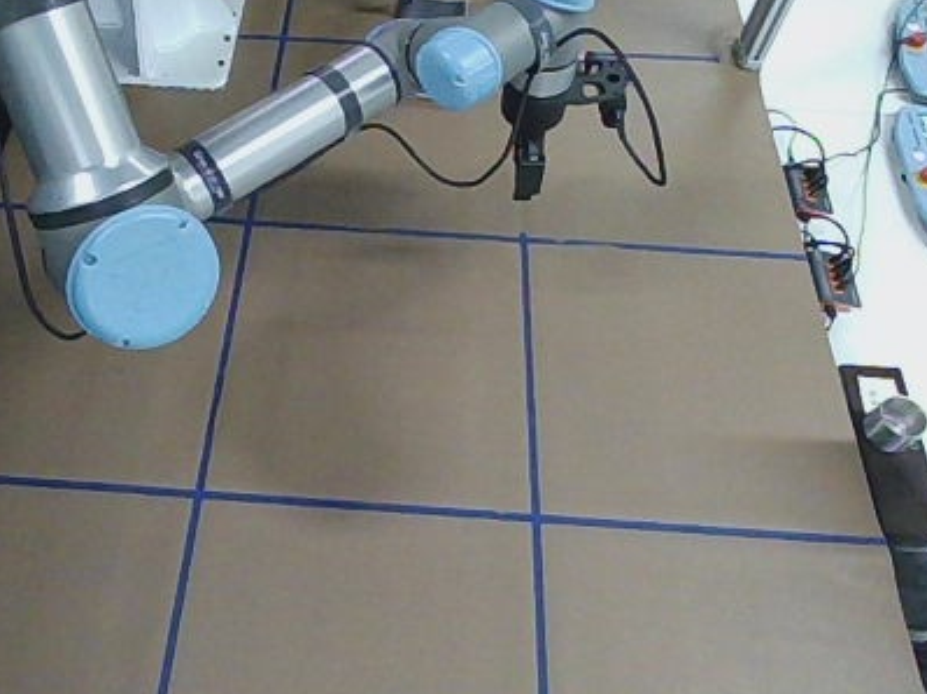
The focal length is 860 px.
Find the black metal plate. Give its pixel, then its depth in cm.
(909, 504), 105.5 cm
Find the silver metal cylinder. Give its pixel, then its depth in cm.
(897, 422), 109.4 cm
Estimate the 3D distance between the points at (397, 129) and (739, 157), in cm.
53.0
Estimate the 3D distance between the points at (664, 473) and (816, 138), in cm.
76.1
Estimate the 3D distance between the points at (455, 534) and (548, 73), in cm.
53.1
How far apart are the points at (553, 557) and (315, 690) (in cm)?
29.9
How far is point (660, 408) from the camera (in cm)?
108.6
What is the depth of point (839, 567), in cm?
97.4
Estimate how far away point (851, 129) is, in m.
1.50
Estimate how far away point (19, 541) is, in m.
0.99
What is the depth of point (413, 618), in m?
0.94
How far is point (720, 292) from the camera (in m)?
1.19
